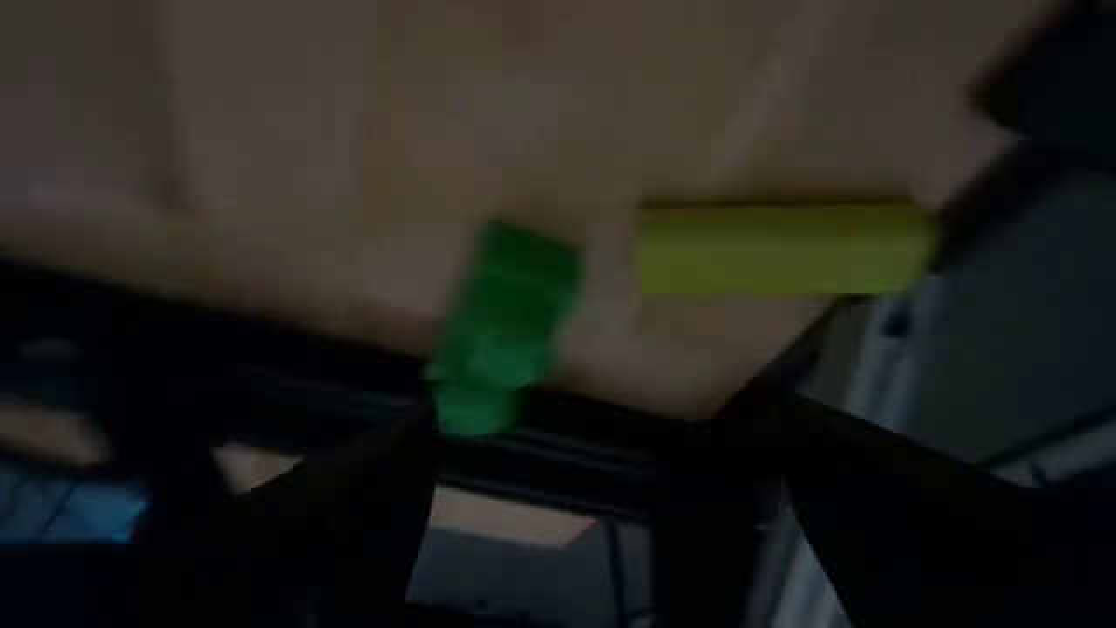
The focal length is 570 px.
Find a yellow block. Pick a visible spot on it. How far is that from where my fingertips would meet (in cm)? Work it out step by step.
Where the fingertips would meet: pixel (614, 417), depth ≈ 11.0 cm
Yellow block: pixel (769, 250), depth ≈ 15.4 cm
Ahead = object depth - fingertip depth = 15.4 - 11.0 = 4.4 cm
Right of the fingertips ≈ 4.7 cm
Down from the fingertips ≈ -3.8 cm
Total distance = √(ahead² + right² + down²) = √(4.4² + 4.7² + (-3.8)²) = 7.5 cm
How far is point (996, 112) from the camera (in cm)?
12.6
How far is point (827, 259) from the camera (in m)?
0.15
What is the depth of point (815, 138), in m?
0.14
